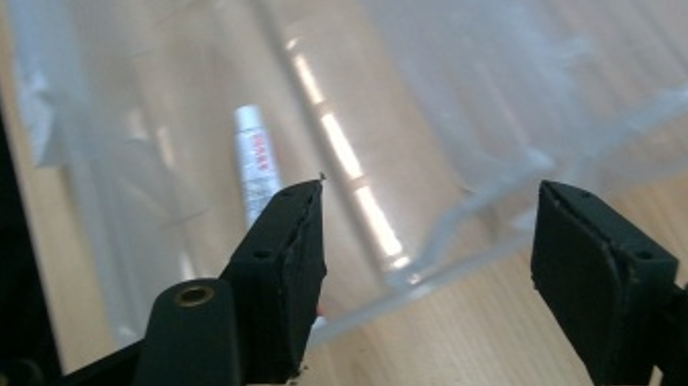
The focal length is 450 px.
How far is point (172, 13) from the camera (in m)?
0.302
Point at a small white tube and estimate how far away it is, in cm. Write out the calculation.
Position in the image: (258, 166)
Endpoints: (240, 166), (275, 161)
Span in pixels = sqrt((275 - 240)**2 + (166 - 161)**2) = 35 px
Actual span ~ 2.0 cm
Depth = focal length * actual span / span in pixels = 450 * 2.0 / 35 = 25.7 cm
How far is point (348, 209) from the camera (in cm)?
26.5
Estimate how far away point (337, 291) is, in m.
0.247
